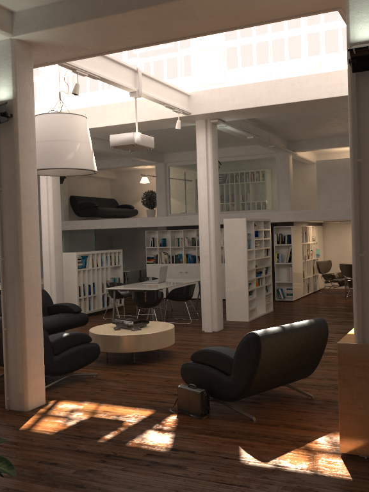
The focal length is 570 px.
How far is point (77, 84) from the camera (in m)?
9.047
